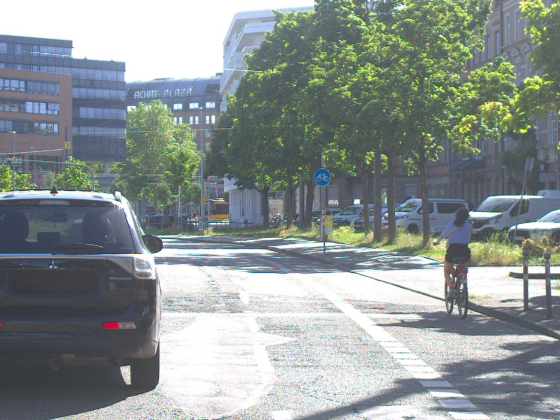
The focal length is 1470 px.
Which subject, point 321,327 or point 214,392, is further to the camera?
point 321,327

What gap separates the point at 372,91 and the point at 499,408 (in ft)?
127

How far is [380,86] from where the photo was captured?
49759 millimetres

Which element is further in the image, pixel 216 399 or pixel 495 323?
pixel 495 323

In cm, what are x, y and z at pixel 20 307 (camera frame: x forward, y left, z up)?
(1102, 195, -73)

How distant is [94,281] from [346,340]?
282 inches

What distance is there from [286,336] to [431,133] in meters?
30.7

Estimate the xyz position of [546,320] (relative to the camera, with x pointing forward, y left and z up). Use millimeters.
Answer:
(20566, -3715, -1528)

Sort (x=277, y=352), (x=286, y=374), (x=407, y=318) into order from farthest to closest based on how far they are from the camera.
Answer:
(x=407, y=318)
(x=277, y=352)
(x=286, y=374)

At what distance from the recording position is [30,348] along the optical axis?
1109 centimetres

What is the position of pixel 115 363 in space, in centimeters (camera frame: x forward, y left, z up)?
(1110, 125, -115)

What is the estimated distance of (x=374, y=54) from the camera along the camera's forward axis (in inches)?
1897

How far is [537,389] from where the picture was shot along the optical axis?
1284 centimetres

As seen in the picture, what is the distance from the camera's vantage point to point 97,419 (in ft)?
35.2

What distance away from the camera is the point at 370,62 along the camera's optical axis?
48.2 m

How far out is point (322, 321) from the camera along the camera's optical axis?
21088mm

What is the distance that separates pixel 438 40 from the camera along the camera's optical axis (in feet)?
182

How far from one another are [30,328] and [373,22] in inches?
1714

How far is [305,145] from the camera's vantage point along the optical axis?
76.4 m

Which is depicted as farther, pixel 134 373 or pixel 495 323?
pixel 495 323

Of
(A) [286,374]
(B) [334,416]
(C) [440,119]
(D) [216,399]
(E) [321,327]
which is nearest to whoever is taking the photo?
(B) [334,416]

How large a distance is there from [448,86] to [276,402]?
38.9 metres

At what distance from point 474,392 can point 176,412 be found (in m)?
2.90
